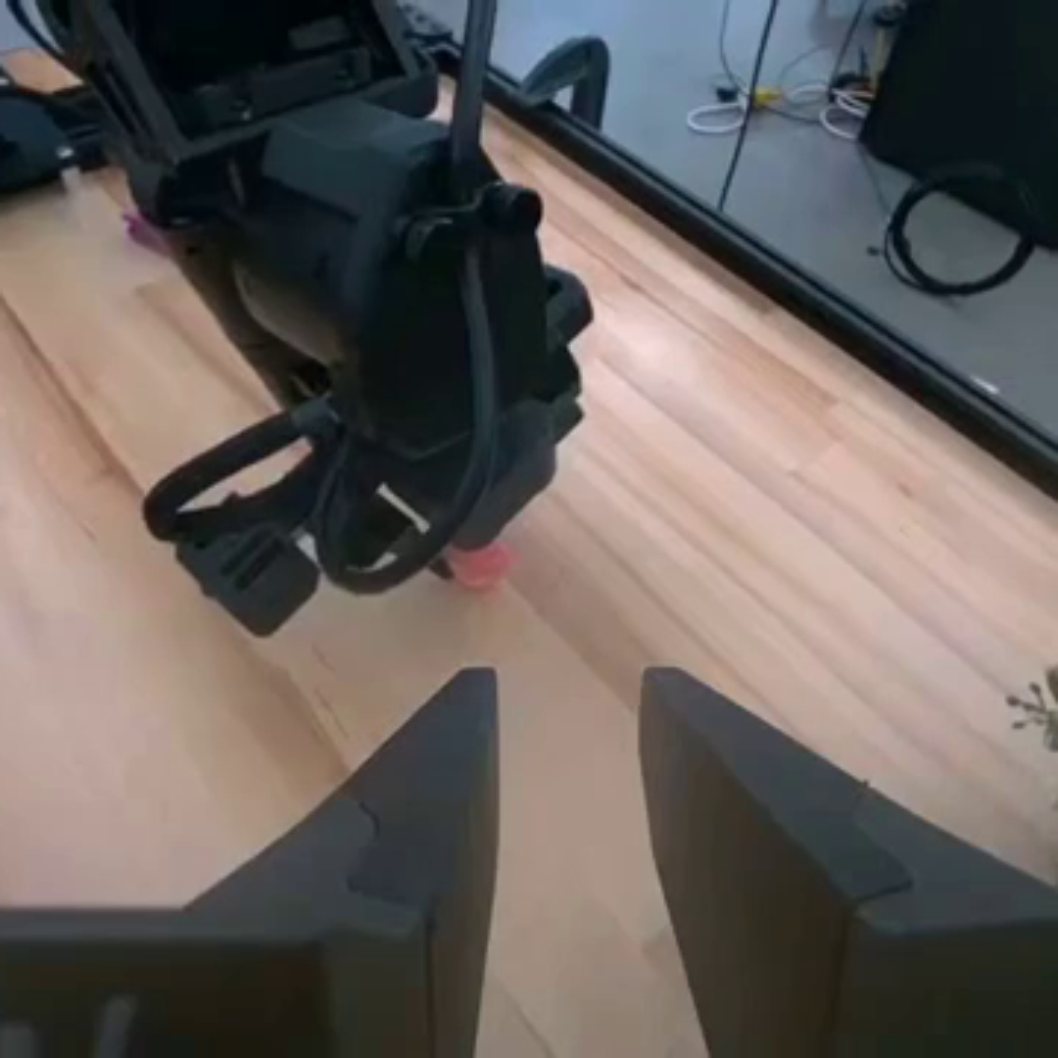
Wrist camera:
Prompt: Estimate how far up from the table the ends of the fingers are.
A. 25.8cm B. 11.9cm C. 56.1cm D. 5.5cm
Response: A

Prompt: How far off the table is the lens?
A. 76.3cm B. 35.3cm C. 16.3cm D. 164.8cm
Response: B

